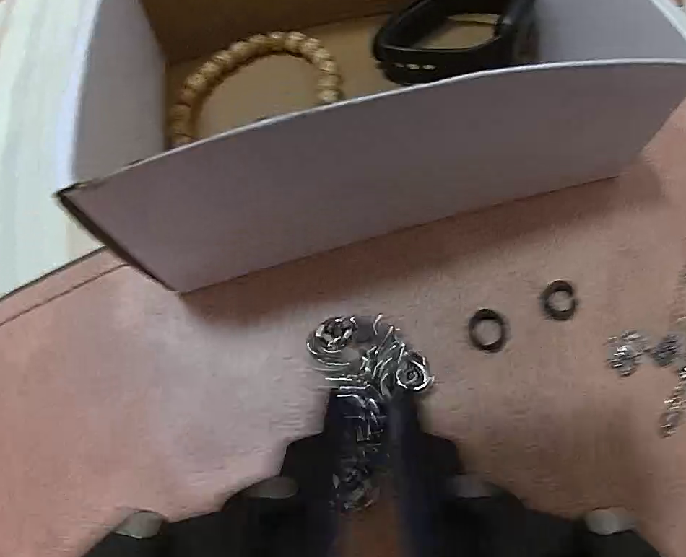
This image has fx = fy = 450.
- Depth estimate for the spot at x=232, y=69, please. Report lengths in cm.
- 17.5cm
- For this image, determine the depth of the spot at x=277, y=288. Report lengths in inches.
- 5.6in
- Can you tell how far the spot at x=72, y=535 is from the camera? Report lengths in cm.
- 11.5cm
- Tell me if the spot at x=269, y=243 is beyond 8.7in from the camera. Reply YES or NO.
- NO
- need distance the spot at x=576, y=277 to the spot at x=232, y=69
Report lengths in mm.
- 163mm
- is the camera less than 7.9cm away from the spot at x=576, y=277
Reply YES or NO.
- NO
